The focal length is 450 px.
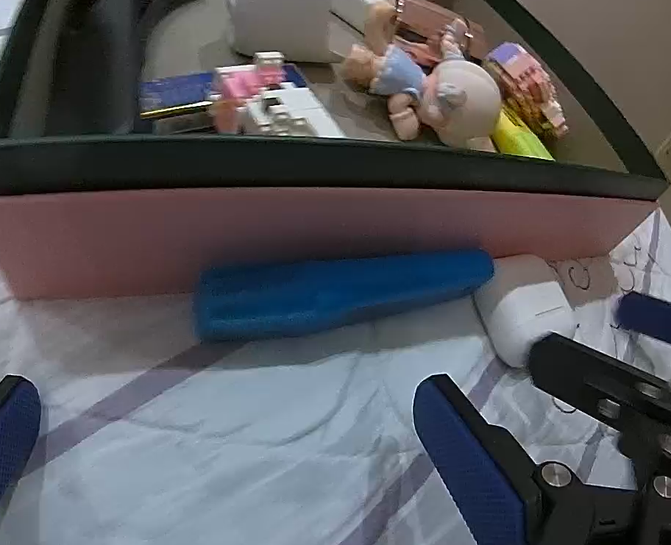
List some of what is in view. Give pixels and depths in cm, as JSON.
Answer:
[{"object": "long blue case", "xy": [338, 291], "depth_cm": 12.5}, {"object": "white earbud case", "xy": [522, 310], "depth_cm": 15.5}]

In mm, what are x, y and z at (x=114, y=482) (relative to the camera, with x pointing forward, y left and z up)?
(93, 51, -53)

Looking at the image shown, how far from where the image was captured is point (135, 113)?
0.374ft

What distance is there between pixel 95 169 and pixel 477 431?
98 millimetres

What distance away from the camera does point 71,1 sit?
0.156m

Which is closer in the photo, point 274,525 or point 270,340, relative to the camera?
point 274,525

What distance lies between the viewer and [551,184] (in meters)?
0.139

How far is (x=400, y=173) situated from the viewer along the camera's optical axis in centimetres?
11.1

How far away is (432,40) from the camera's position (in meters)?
0.197

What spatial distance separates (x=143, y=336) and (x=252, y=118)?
0.067m

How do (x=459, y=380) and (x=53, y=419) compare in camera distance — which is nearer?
(x=53, y=419)

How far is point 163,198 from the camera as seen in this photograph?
0.296 feet

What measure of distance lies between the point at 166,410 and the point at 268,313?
0.121ft

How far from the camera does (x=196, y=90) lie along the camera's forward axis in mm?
146

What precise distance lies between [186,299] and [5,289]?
54mm

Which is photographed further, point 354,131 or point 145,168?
point 354,131

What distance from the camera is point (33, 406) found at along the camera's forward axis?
0.089 m

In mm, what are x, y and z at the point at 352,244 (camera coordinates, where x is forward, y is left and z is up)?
(127, -5, 8)
